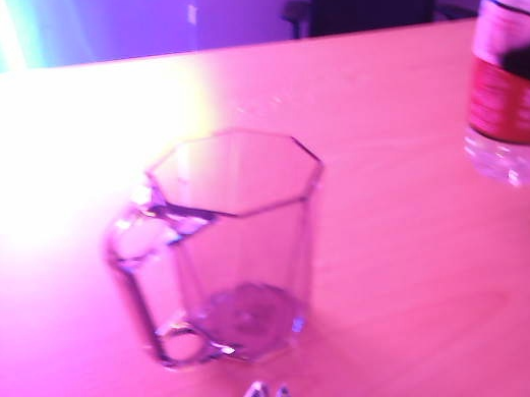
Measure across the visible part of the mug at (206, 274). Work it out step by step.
Real size: about 12.0 cm
Edge pixels: (197, 362), (221, 131)
Size in pixels = sqrt((221 - 197)^2 + (362 - 131)^2) = 232 px
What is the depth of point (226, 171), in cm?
25.3
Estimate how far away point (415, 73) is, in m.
0.645
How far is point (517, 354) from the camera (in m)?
0.261
